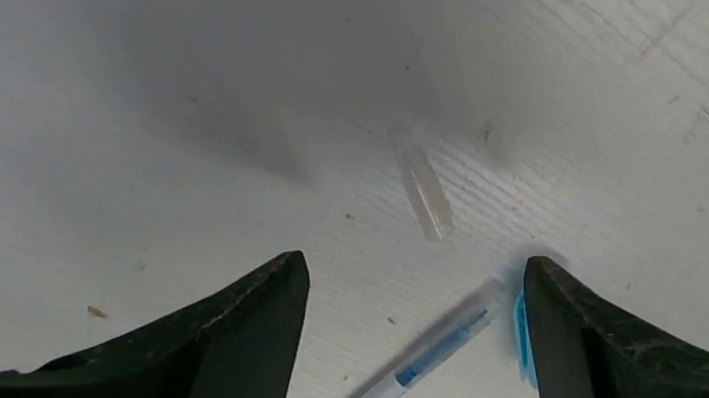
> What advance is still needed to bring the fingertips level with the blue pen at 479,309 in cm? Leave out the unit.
1.5
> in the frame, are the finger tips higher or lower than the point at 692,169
lower
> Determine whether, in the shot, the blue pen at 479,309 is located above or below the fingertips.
below
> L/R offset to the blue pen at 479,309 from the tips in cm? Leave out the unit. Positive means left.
-2.2
